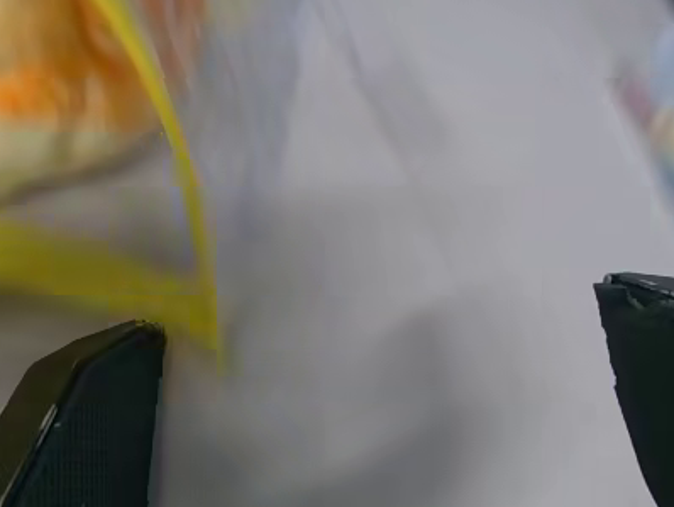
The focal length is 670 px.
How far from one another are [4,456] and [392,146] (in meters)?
0.119

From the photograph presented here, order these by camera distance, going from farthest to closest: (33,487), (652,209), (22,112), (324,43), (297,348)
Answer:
(652,209)
(324,43)
(297,348)
(22,112)
(33,487)

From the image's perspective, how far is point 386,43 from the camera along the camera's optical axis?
181mm

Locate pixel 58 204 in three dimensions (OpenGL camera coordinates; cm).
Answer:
(-4.3, 0.8, -10.2)

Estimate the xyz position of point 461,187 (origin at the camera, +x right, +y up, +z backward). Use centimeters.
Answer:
(3.3, 1.7, -17.6)

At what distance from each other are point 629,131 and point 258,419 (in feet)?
0.776

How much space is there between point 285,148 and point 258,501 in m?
0.071

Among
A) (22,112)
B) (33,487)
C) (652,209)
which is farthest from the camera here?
(652,209)

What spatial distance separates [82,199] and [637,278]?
3.31 inches

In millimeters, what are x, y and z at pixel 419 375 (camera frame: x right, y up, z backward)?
(17, -25, -134)

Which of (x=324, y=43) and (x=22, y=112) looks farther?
(x=324, y=43)

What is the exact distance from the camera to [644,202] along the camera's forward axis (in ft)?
0.859

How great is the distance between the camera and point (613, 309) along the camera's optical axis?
0.319 ft

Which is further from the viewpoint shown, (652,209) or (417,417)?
(652,209)

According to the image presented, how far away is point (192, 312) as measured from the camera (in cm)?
11.1

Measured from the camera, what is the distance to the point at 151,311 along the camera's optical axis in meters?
0.107

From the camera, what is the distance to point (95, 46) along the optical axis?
3.73 inches

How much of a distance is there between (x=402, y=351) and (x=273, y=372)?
3.1cm

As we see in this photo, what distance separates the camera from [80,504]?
69mm

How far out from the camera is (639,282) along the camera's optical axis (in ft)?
0.302

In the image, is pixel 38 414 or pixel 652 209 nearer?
pixel 38 414

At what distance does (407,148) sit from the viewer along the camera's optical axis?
0.168 meters
